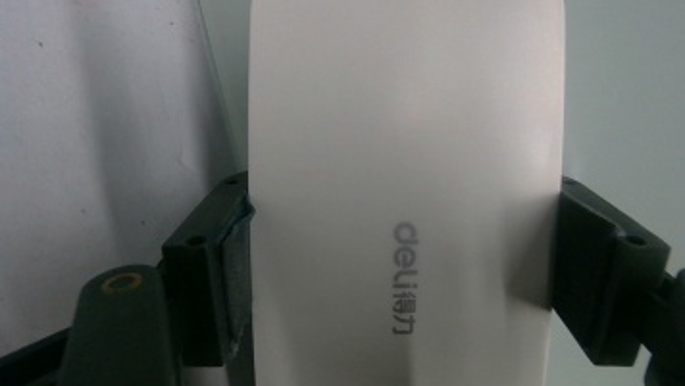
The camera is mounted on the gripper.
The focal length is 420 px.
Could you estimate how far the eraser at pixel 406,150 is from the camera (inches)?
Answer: about 3 inches
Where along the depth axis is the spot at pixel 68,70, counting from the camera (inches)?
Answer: about 3 inches
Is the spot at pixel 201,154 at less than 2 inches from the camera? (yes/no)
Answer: no
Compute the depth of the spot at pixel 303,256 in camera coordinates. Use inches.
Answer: about 3 inches
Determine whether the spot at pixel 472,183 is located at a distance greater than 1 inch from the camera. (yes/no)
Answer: yes
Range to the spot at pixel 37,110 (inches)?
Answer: about 3 inches
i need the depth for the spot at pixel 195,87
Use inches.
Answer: about 4 inches
